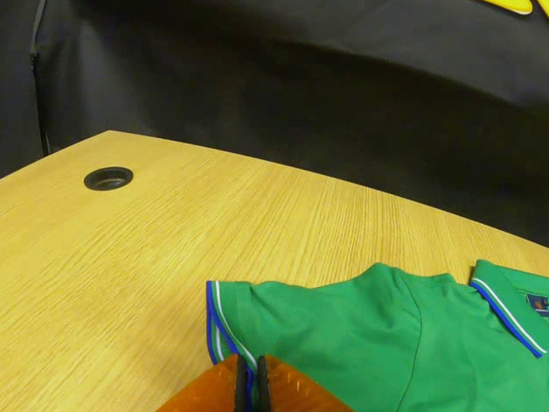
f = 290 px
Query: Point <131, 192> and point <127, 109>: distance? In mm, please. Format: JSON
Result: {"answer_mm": 227}
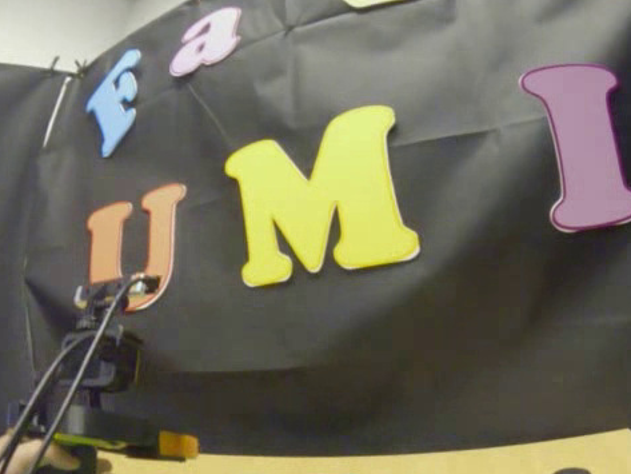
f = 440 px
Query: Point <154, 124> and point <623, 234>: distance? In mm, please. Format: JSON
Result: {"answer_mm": 1051}
